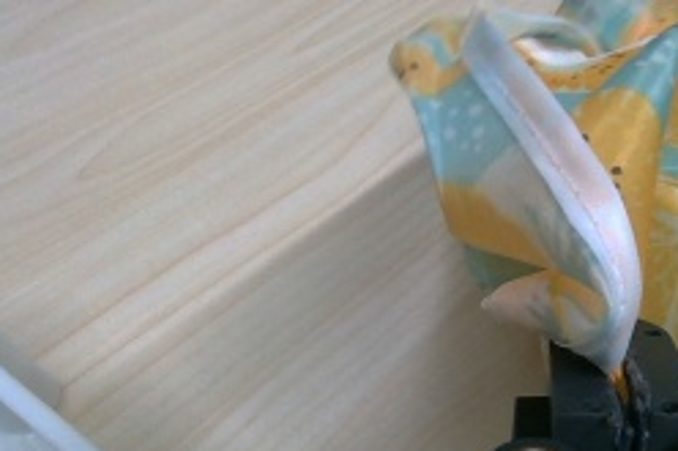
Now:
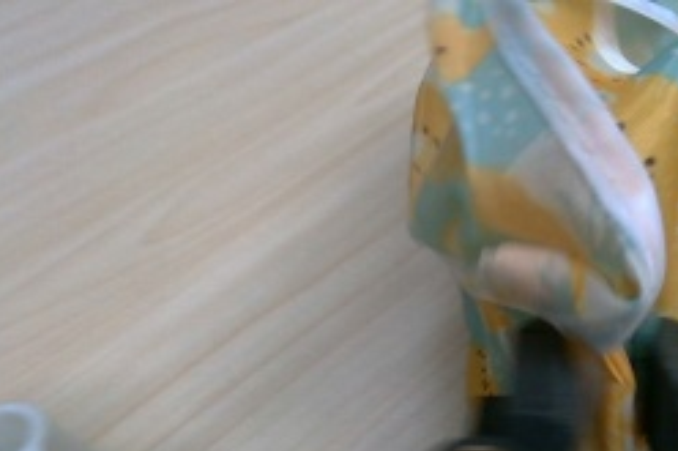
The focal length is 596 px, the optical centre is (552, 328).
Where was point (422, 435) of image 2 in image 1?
[352, 356]
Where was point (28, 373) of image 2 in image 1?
out of view
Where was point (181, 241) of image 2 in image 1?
[116, 178]
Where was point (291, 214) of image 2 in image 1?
[226, 155]
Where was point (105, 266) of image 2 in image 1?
[38, 200]
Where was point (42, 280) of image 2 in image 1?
out of view
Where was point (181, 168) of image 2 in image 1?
[114, 108]
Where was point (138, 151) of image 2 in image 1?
[67, 90]
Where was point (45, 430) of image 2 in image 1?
out of view
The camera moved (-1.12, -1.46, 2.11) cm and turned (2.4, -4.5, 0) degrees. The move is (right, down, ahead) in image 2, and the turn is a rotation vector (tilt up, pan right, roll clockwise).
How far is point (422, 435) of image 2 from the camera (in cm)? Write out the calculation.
In image 1: (352, 356)
Lens distortion: small
Corrected for the turn = (352, 356) rotated by (-2.4, 4.5, 0) degrees = (402, 380)
Parallax in y = 380 - 435 = -55 px
Pixels from centre = 380 - 328 = 52 px
Depth = (focal length * move down - pixels from centre * move ahead) / parallax = (596 * (-1.46) - 52 * 2.11) / (-55) = (-870.16 - 109.72) / (-55) = -979.88 / (-55) = 17.8 cm
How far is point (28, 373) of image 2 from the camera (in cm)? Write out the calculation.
In image 1: out of view, so can't triangulate
Depth ~ 17.1 cm
